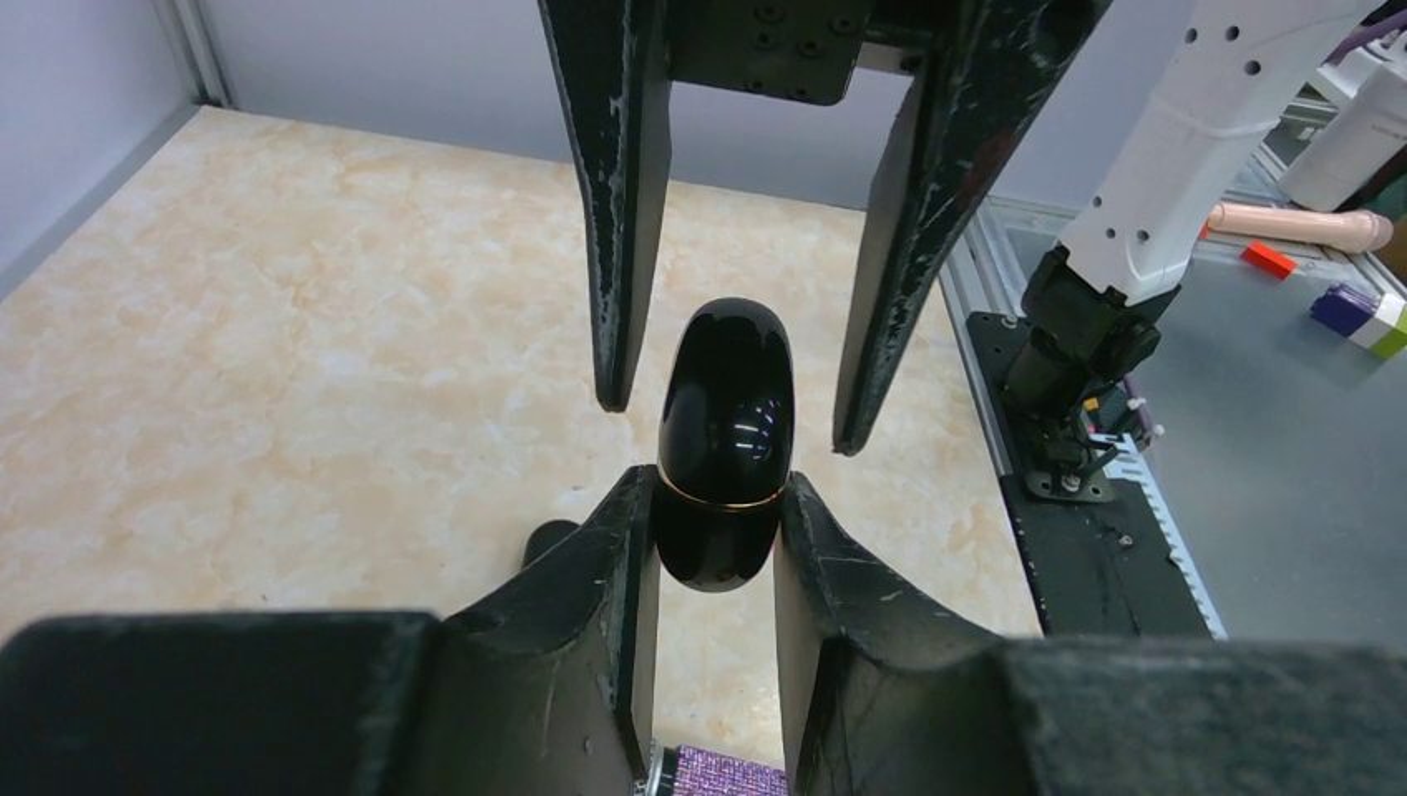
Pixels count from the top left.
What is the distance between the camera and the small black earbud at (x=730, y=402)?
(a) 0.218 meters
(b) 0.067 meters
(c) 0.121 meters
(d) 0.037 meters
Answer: c
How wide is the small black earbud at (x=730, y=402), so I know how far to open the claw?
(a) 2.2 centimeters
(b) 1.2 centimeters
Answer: a
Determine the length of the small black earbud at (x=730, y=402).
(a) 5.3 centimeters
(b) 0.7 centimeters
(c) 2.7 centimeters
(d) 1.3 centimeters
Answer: a
